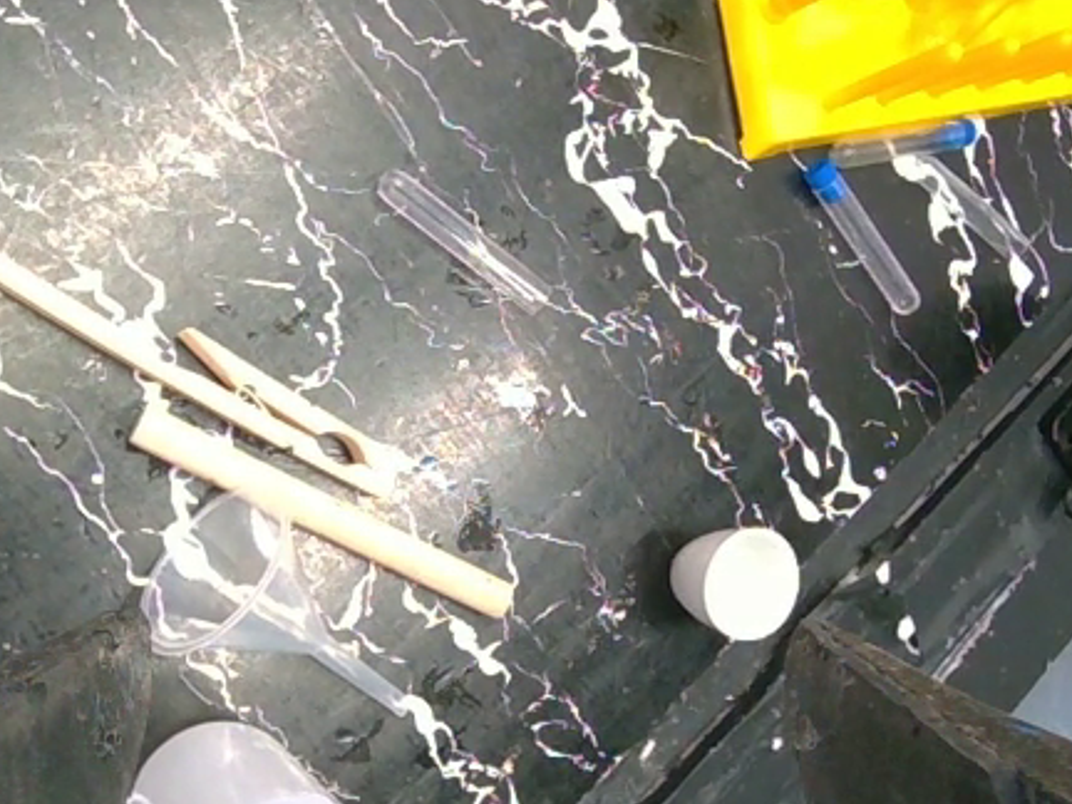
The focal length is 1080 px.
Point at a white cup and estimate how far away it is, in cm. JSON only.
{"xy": [735, 569], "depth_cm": 42.3}
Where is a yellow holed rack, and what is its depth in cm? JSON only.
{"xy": [911, 31], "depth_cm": 46.2}
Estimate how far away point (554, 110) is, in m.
0.420
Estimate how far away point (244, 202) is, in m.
0.371
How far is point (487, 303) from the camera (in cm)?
41.2
